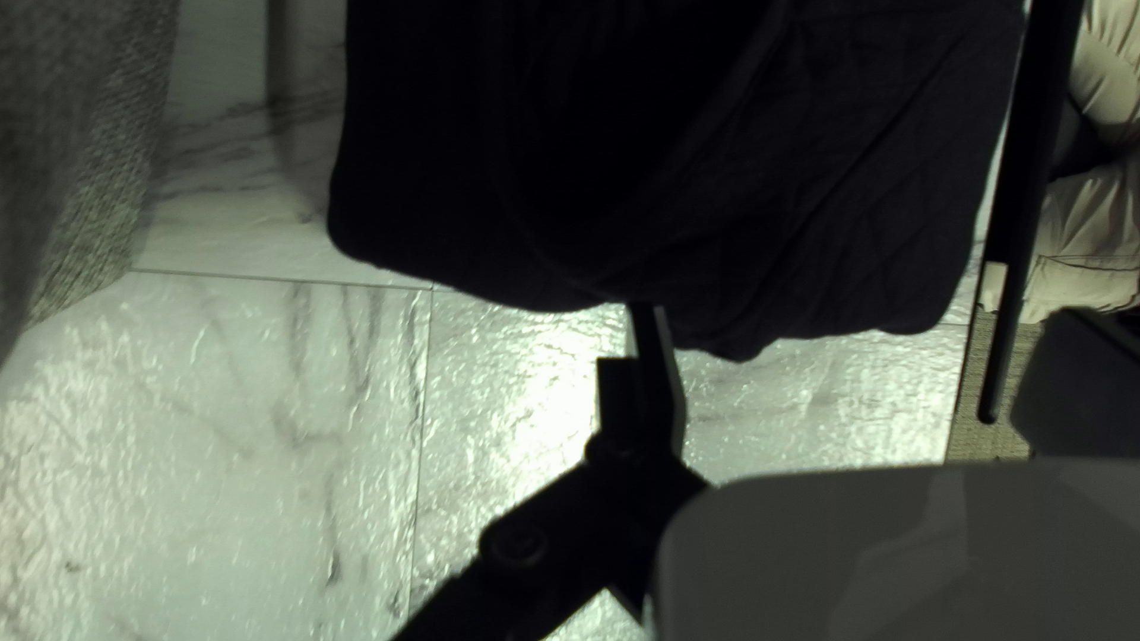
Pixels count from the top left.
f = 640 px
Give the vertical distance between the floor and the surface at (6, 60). 0.104 m
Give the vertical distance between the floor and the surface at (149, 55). 0.026 m
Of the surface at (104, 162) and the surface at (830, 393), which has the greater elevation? the surface at (104, 162)
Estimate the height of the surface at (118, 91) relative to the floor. 0.030 m
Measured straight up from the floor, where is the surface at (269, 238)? 0.000 m
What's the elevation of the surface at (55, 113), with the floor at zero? 0.095 m
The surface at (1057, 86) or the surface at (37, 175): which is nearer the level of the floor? the surface at (1057, 86)
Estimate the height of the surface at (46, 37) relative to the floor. 0.096 m
